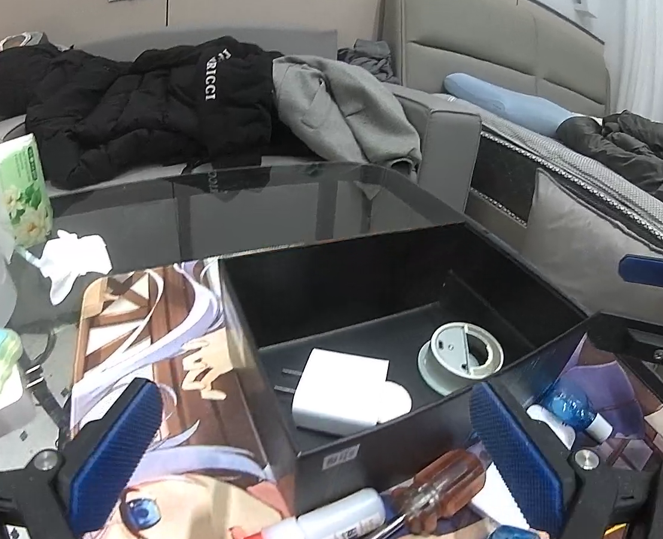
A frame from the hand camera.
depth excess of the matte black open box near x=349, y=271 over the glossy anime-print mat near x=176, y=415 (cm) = 5
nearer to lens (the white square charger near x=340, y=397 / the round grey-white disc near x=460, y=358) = white square charger
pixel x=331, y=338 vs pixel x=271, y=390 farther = pixel x=331, y=338
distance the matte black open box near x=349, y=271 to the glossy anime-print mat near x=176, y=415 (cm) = 13
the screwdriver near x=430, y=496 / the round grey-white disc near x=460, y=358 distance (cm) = 10
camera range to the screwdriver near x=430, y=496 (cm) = 13
